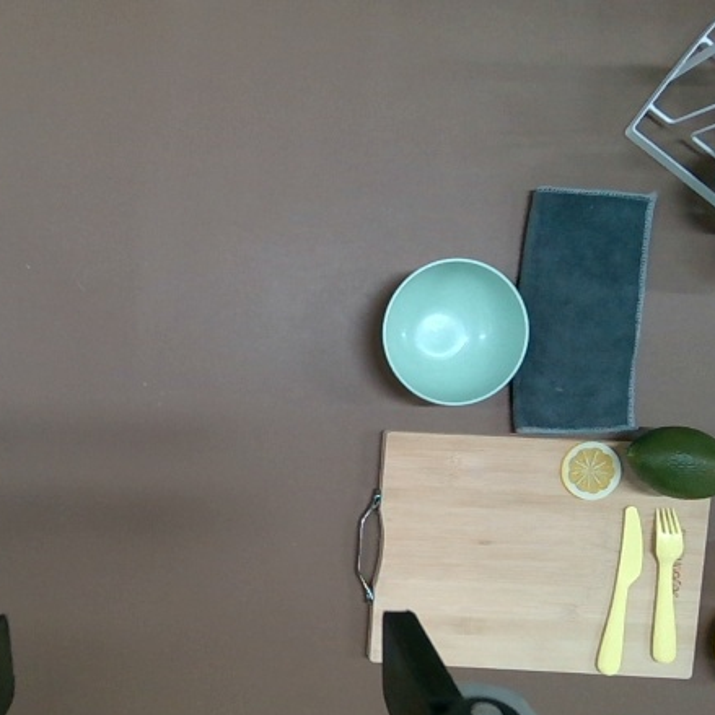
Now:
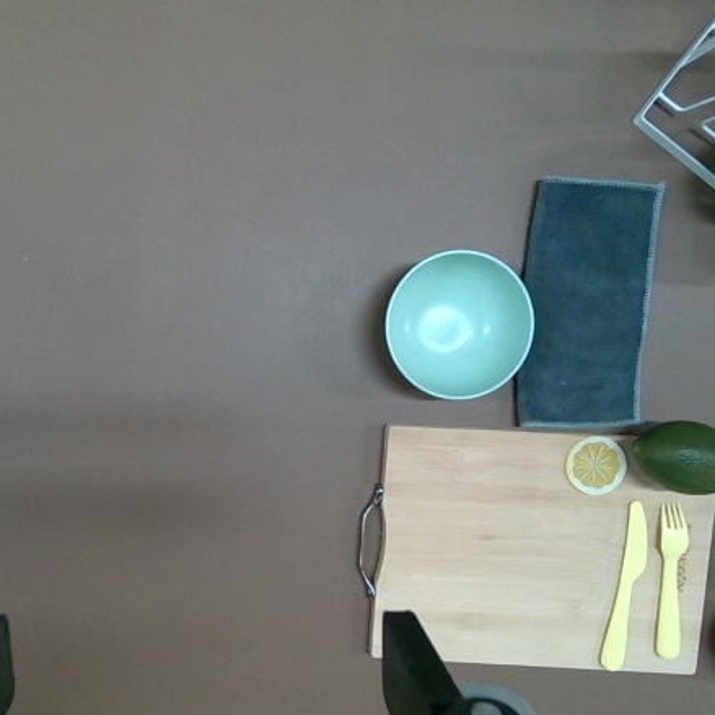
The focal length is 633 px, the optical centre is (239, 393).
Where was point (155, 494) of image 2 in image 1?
[156, 499]
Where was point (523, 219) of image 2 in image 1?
[518, 228]
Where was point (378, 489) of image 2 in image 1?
[376, 494]
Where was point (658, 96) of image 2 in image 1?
[649, 109]
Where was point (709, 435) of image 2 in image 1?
[702, 440]
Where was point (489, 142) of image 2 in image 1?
[484, 153]
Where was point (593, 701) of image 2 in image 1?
[592, 702]
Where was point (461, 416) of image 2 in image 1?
[458, 422]
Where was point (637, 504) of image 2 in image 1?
[632, 508]
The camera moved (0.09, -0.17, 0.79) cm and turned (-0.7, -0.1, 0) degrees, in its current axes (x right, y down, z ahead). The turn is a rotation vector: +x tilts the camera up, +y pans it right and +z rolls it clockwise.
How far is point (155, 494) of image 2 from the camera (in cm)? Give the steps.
Match in image 1: (156, 499)
Lens distortion: small
Without the rotation = (156, 499) rotated by (0.7, 0.1, 0) degrees = (157, 491)
Parallax in y = 491 - 494 = -3 px, too small to triangulate
Depth ~ 62.9 cm
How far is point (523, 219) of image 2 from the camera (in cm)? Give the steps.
Match in image 1: (518, 228)
Lens distortion: small
Without the rotation = (518, 228) rotated by (0.7, 0.1, 0) degrees = (520, 220)
Parallax in x = 520 - 523 = -3 px, too small to triangulate
Depth ~ 60.1 cm
